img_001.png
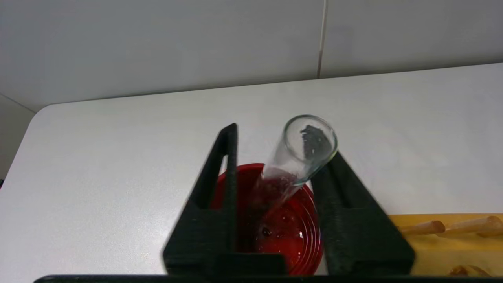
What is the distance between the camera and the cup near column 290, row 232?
22.1 cm.
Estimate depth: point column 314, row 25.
23.7 cm.
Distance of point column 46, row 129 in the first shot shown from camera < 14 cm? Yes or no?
No.
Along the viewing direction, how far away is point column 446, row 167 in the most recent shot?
23.1 cm.
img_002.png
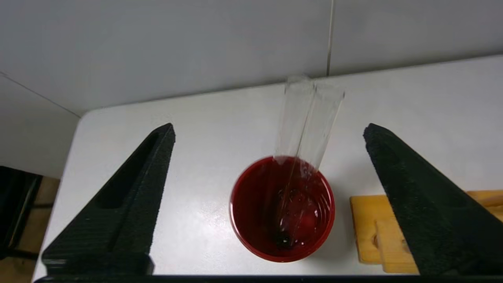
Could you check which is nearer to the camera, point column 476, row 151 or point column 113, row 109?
Point column 476, row 151.
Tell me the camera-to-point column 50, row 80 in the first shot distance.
31.3 cm.
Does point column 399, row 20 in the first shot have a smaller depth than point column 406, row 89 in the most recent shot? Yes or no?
Yes.
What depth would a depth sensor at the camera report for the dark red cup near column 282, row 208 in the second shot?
27.5 cm.
